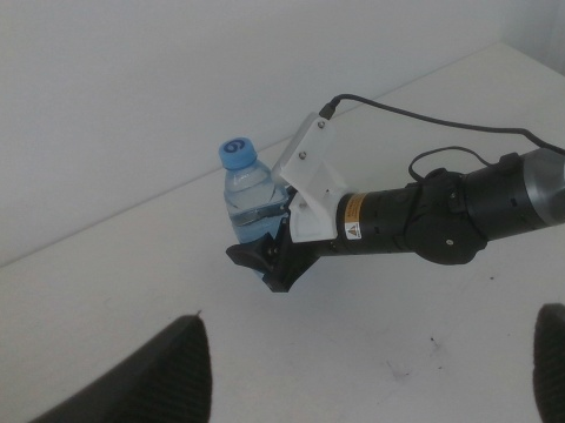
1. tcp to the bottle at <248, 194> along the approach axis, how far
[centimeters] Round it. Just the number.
33
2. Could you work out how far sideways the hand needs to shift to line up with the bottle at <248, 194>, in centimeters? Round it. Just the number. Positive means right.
-9
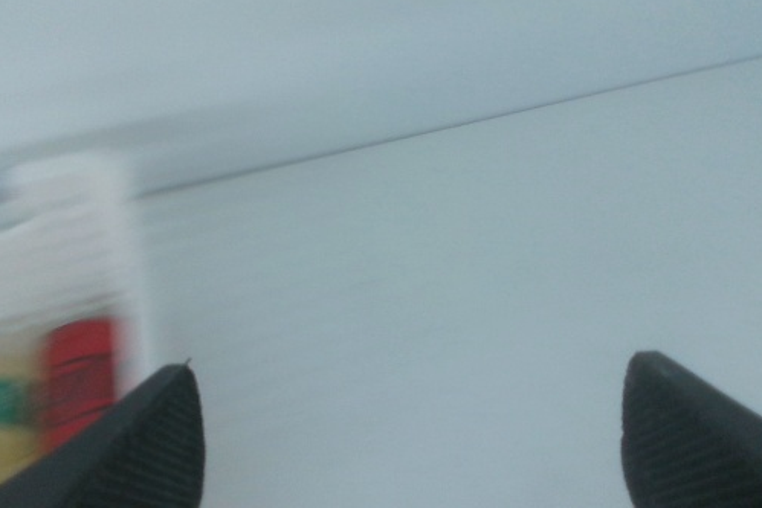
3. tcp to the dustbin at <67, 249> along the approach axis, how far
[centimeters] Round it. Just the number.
27
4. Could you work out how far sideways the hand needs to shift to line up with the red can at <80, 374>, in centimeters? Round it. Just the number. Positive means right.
-18
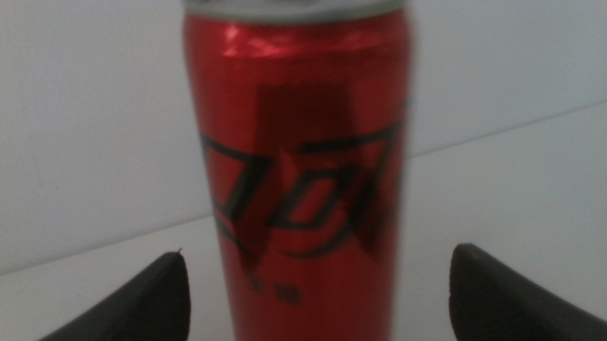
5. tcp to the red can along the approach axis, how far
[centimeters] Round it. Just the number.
17
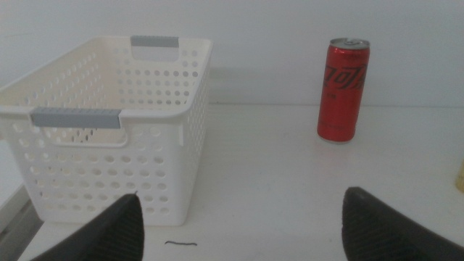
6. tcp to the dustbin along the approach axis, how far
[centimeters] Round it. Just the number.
16
